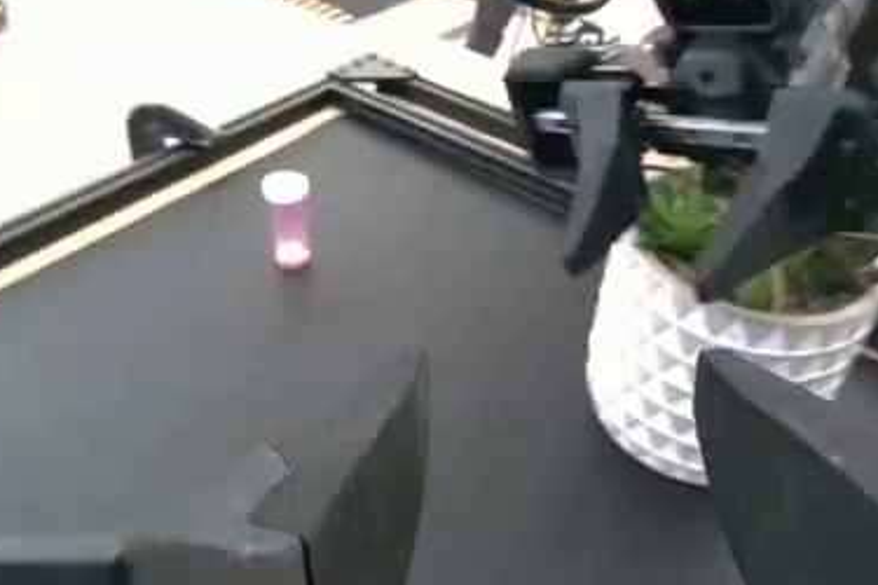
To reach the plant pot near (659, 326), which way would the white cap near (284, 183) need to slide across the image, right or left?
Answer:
Right
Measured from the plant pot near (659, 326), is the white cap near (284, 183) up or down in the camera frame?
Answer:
Up
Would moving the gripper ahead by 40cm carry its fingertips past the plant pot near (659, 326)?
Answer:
Yes
